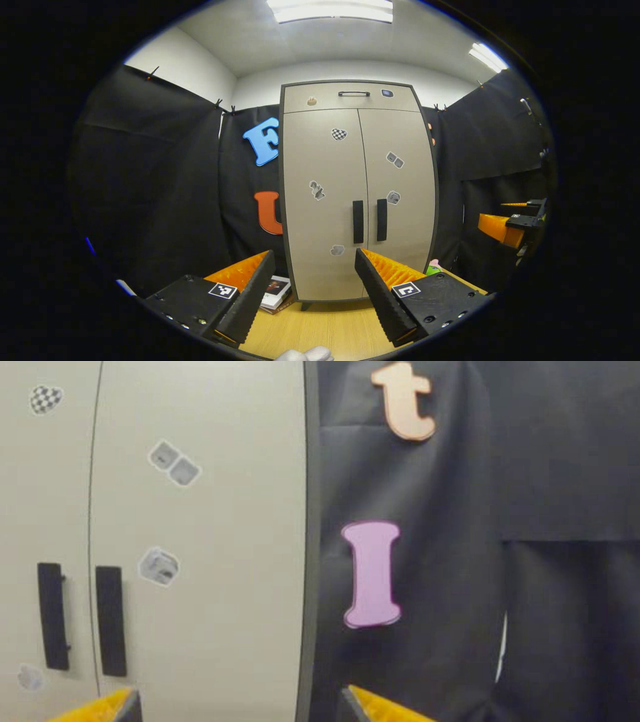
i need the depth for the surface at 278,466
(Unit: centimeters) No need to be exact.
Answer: 45
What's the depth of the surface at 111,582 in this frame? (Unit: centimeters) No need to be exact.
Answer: 41
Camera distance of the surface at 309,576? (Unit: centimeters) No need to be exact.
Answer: 47
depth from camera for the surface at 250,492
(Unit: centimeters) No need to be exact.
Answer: 45
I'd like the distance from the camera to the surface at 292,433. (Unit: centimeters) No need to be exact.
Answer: 45
